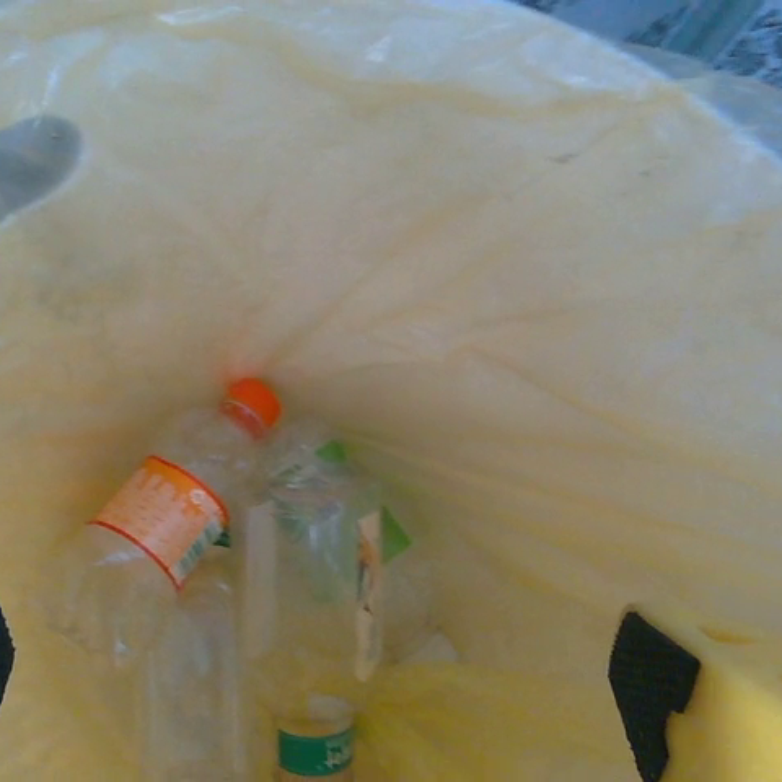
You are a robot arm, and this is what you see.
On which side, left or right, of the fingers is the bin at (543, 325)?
right
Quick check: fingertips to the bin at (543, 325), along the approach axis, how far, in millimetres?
144 millimetres
